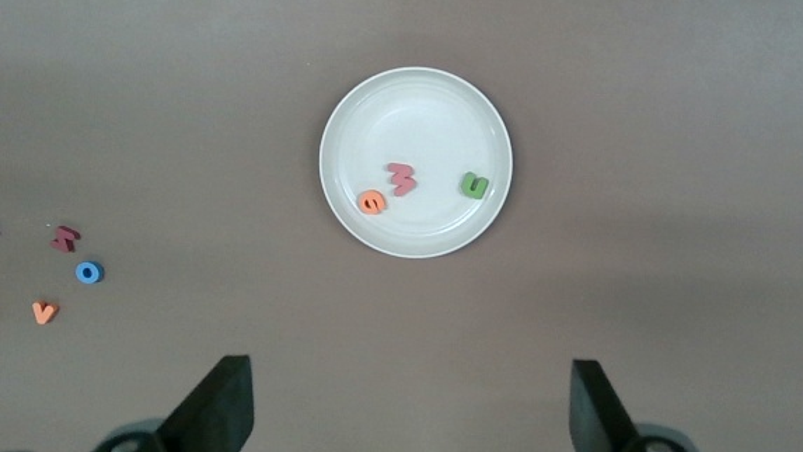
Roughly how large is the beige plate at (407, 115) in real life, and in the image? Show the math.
True size ~ 20.1 cm
Edges: (318, 162), (513, 162)
Size in the image = 513 - 318 = 195 px
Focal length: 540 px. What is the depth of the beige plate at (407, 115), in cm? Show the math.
Distance from the camera = focal length * true size / size in the image = 540 * 20.1 / 195 = 55.7 cm
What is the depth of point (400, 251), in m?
0.582
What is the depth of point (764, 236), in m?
0.597
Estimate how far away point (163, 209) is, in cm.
59.2
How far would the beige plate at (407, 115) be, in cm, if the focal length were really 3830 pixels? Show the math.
Distance from the camera = focal length * true size / size in the image = 3830 * 20.1 / 195 = 394.8 cm
